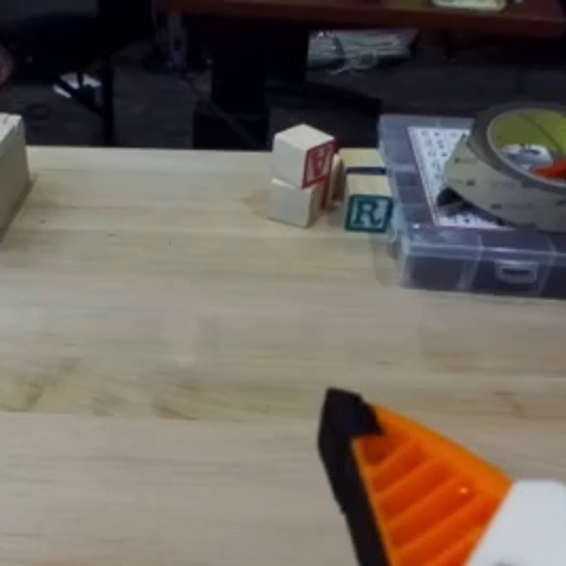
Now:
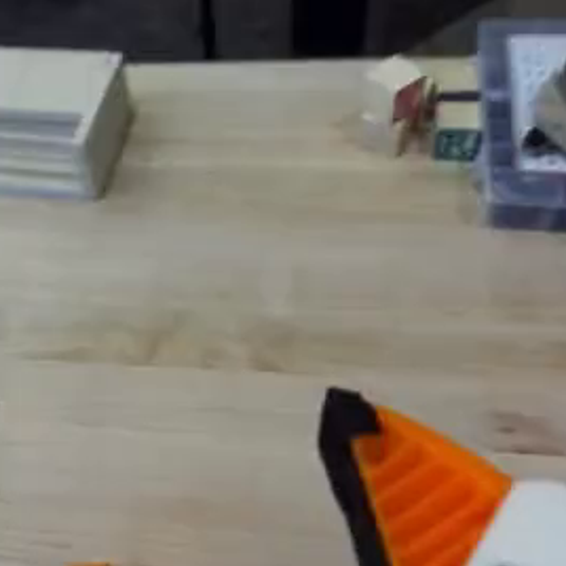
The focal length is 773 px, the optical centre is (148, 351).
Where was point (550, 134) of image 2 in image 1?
[463, 191]
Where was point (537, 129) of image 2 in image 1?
[449, 189]
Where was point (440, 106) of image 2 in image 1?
[349, 178]
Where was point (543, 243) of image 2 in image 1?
[465, 303]
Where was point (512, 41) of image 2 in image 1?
[413, 130]
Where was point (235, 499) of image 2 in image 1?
[134, 559]
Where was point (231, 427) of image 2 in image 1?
[129, 477]
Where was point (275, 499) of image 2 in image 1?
[185, 558]
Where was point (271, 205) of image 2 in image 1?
[176, 264]
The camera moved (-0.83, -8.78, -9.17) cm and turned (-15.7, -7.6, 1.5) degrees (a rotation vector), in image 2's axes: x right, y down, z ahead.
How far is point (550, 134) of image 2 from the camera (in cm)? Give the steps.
In image 1: (463, 191)
Lens distortion: small
With the camera's turn undone = (463, 191) rotated by (15.7, 7.6, -1.5) degrees = (626, -83)
Parallax in y = -83 − 134 = -217 px
Pixels from centre = -83 − 351 = -434 px
Depth = (focal length × move down − pixels from centre × move ahead) ÷ parallax = (773 × (-8.78) − (-434) × (-9.17)) ÷ (-217) = (-6786.94 − 3979.78) ÷ (-217) = -10766.72 ÷ (-217) = 49.6 cm
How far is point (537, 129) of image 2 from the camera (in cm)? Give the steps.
In image 1: (449, 189)
Lens distortion: small
With the camera's turn undone = (449, 189) rotated by (15.7, 7.6, -1.5) degrees = (608, -84)
Parallax in y = -84 − 129 = -213 px
Pixels from centre = -84 − 351 = -435 px
Depth = (focal length × move down − pixels from centre × move ahead) ÷ parallax = (773 × (-8.78) − (-435) × (-9.17)) ÷ (-213) = (-6786.94 − 3988.95) ÷ (-213) = -10775.89 ÷ (-213) = 50.6 cm
